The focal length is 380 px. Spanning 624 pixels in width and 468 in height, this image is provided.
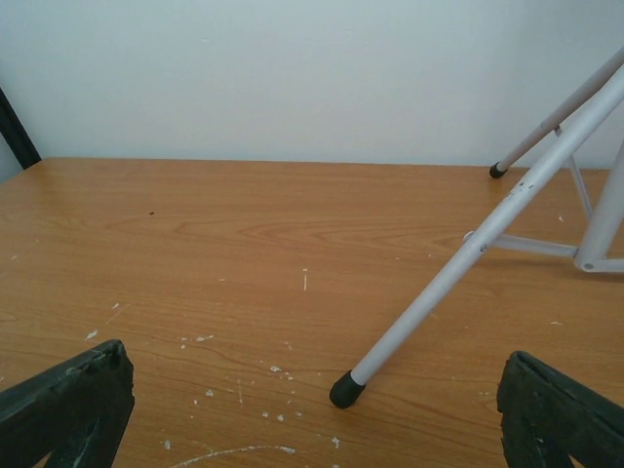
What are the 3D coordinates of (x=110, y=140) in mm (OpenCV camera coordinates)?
(-381, -173, 717)

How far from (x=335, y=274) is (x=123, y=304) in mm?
229

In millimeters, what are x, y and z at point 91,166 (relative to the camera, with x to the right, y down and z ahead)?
(-412, -123, 707)

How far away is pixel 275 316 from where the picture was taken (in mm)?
371

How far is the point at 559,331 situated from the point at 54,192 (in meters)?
0.73

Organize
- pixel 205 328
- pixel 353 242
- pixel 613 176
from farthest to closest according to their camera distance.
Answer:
pixel 353 242 > pixel 205 328 > pixel 613 176

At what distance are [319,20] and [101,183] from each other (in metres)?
0.44

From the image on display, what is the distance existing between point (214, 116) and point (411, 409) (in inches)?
21.06

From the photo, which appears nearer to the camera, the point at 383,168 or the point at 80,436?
the point at 80,436

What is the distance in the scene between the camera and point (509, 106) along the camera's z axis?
1.697 ft

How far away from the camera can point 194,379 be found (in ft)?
1.06

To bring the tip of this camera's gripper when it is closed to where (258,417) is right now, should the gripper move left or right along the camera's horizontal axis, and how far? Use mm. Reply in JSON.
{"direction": "left", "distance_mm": 42}

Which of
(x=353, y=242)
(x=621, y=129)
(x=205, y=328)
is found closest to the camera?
(x=205, y=328)

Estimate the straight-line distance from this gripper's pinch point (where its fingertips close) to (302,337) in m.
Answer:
0.26

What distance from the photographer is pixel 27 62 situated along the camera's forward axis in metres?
0.66

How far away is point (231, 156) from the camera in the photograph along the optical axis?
67.4 cm

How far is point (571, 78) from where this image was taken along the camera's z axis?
0.48m

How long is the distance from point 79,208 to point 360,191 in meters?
0.43

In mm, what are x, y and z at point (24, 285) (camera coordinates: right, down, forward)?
(-338, 63, 445)

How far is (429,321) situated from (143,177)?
0.52 metres

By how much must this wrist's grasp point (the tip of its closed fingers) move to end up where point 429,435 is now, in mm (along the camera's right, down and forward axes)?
(82, 111, 172)

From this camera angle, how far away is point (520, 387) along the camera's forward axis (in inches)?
3.31

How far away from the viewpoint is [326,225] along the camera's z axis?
1.586 ft

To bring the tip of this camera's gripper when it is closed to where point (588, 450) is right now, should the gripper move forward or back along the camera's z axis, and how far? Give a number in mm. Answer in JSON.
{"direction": "back", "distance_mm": 32}

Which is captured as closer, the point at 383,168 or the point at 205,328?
the point at 205,328

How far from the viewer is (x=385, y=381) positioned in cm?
30.4

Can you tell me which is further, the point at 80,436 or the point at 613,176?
the point at 613,176
